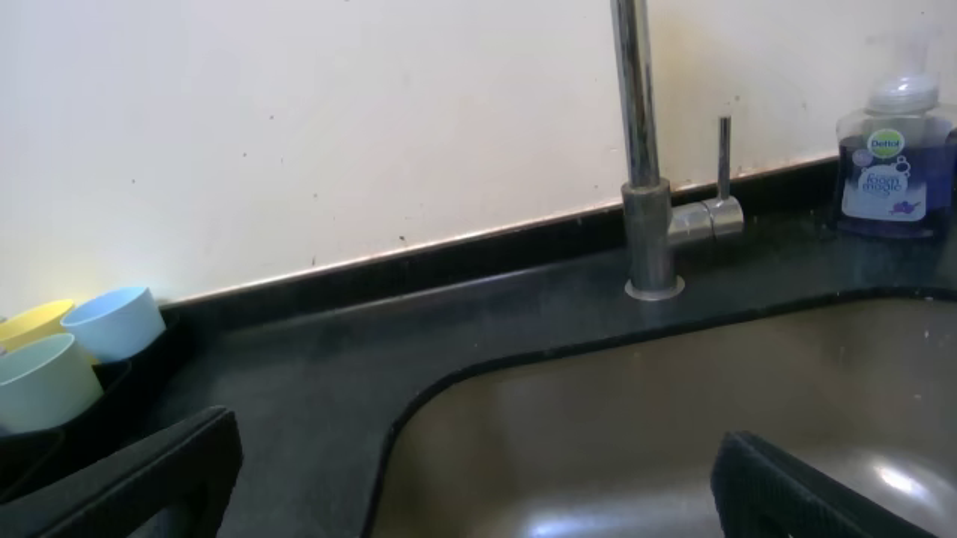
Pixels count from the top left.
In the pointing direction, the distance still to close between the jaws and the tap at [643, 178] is 32.1 centimetres.
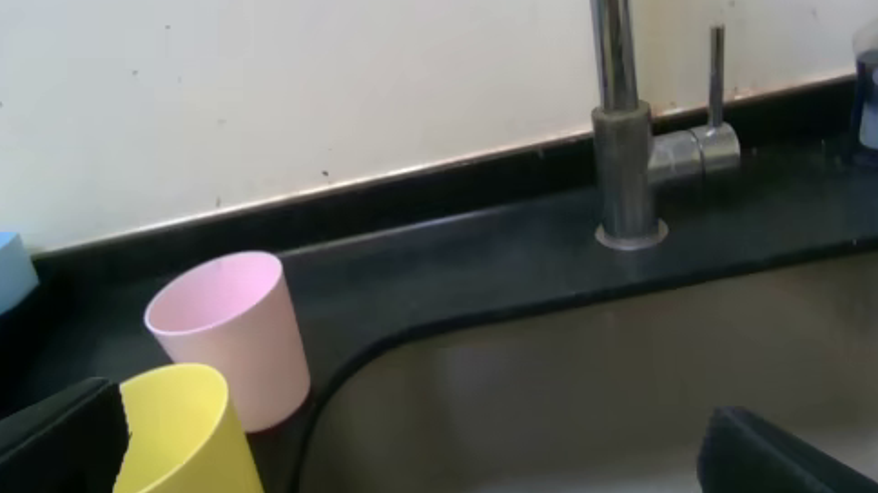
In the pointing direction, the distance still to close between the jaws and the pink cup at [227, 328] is 17.6 centimetres.
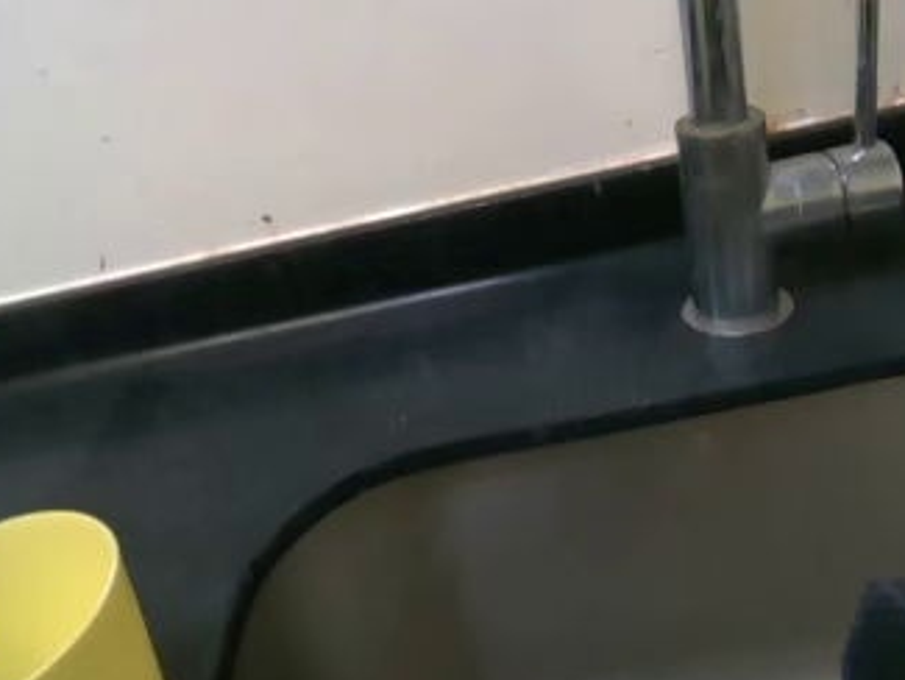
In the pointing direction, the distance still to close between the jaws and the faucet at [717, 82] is 32.2 centimetres.
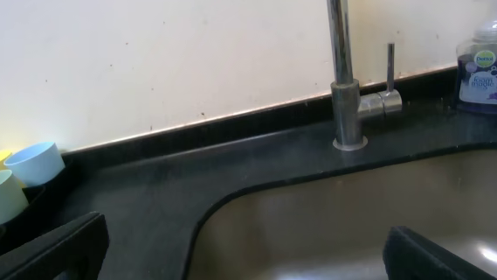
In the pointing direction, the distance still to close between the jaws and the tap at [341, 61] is 32.4 centimetres.
